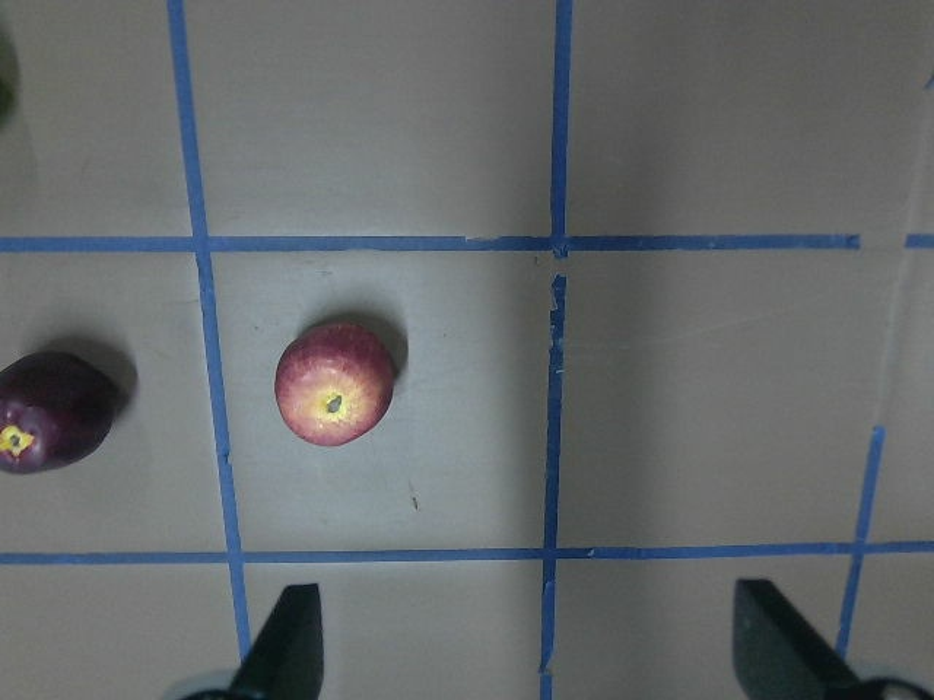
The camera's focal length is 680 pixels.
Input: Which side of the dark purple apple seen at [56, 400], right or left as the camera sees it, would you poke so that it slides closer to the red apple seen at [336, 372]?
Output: Left.
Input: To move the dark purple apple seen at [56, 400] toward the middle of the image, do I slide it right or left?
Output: Right.
